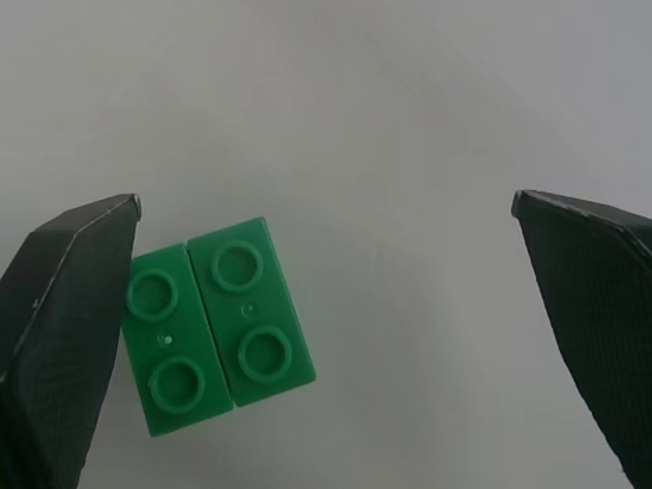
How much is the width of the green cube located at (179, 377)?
~0.6 inches
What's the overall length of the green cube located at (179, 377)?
~1.2 inches
